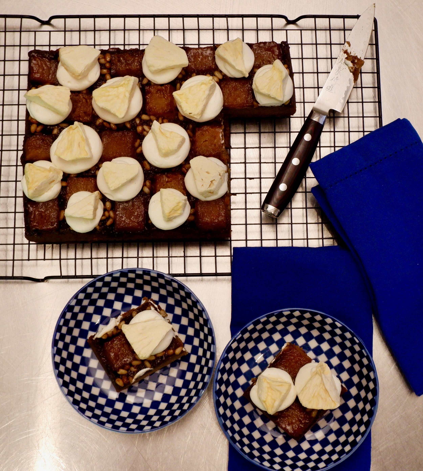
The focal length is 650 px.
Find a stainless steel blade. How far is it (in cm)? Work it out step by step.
Pixel: (342, 70)
Edges: (324, 113), (374, 4)
Span in the image = sqrt((374 - 324)**2 + (113 - 4)**2) = 120 px
Actual span ~ 11.7 cm
Depth = focal length * actual span / span in the image = 650 * 11.7 / 120 = 63.4 cm
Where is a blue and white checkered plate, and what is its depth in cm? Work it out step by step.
Pixel: (153, 388)
Edges: (122, 270), (142, 431)
Span in the image = sqrt((142 - 122)**2 + (431 - 270)**2) = 162 px
Actual span ~ 15.6 cm
Depth = focal length * actual span / span in the image = 650 * 15.6 / 162 = 62.6 cm
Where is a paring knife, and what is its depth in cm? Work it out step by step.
Pixel: (319, 116)
Edges: (270, 214), (373, 3)
Span in the image = sqrt((373 - 270)**2 + (214 - 3)**2) = 235 px
Actual span ~ 22.7 cm
Depth = focal length * actual span / span in the image = 650 * 22.7 / 235 = 62.8 cm
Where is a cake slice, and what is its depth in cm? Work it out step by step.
Pixel: (295, 411)
Edges: (285, 344), (297, 440)
Span in the image = sqrt((297 - 285)**2 + (440 - 344)**2) = 97 px
Actual span ~ 8.9 cm
Depth = focal length * actual span / span in the image = 650 * 8.9 / 97 = 59.6 cm
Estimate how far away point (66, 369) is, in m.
0.613
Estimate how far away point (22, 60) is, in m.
0.656
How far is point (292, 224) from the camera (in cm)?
64.8
